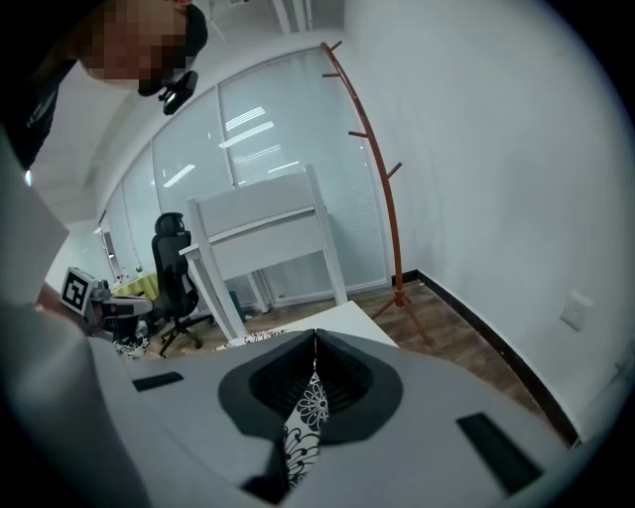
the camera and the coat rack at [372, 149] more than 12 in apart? Yes.
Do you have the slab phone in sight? No.
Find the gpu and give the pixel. This photo doesn't show any gpu.
